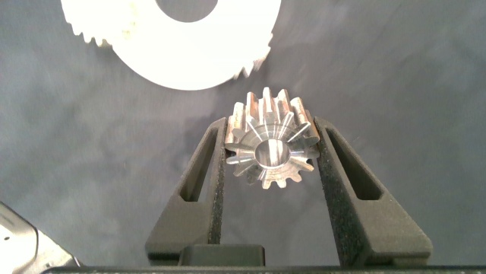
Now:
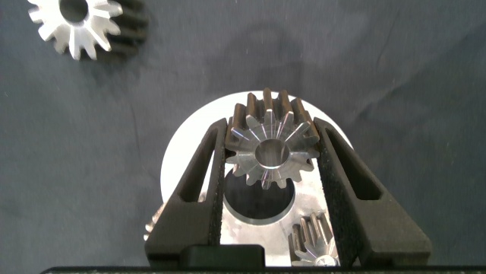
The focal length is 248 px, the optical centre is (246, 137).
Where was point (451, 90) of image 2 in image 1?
out of view
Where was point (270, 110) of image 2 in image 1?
moved
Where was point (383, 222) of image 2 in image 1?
on the gripper
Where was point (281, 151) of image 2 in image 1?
moved
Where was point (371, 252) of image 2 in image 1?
on the gripper
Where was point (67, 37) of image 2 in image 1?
out of view
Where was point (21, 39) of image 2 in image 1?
out of view
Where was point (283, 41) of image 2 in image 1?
out of view
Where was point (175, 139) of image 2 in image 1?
out of view
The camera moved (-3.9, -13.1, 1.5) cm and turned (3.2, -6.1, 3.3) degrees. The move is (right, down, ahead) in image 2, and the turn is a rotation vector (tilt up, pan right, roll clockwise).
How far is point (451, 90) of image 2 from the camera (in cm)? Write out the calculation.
In image 1: out of view, so can't triangulate
Depth by eye: about 14.8 cm
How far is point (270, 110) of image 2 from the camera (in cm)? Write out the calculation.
In image 1: it moved, so can't triangulate
Depth by eye: about 10.2 cm
